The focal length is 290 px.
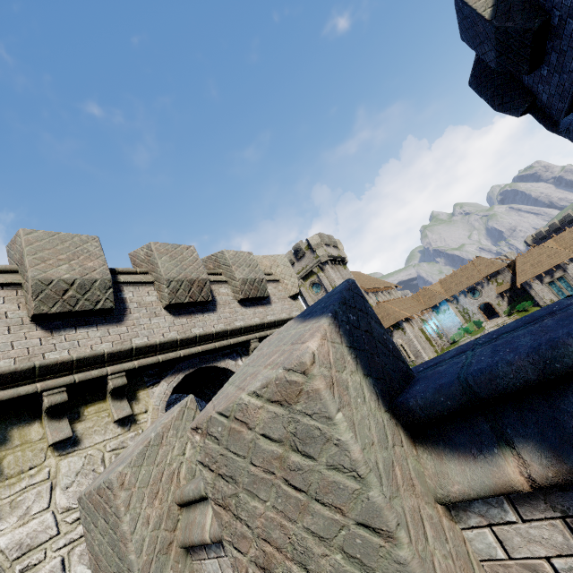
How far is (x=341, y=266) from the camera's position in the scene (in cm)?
3966

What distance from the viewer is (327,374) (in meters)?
1.53

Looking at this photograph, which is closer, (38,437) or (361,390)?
(361,390)

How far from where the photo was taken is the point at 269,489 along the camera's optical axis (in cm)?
168

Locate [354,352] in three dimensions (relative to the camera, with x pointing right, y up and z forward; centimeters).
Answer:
(44, -43, 186)

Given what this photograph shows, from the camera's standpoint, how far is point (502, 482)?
136 cm

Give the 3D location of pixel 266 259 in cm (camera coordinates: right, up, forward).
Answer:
(-84, 114, 1195)

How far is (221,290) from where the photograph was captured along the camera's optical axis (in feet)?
29.7

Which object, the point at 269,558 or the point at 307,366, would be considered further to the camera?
the point at 269,558

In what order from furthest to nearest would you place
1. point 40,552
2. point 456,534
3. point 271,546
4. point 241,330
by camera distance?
point 241,330
point 40,552
point 271,546
point 456,534

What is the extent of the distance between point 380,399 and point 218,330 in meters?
6.70

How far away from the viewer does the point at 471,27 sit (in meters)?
5.76

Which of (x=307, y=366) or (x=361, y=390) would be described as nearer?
(x=307, y=366)

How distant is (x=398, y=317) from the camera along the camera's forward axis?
3381 cm

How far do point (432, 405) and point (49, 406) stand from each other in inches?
235

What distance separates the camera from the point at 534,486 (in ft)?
4.26

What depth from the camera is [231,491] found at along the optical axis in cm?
189

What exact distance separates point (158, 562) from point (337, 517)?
2.73m

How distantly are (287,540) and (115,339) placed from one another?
571 cm

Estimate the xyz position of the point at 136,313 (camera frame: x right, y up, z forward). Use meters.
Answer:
(-3.50, -0.64, 6.68)

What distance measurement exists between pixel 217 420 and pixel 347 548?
3.36 feet

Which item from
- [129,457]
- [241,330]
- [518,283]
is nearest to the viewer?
[129,457]

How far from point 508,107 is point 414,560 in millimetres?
9878
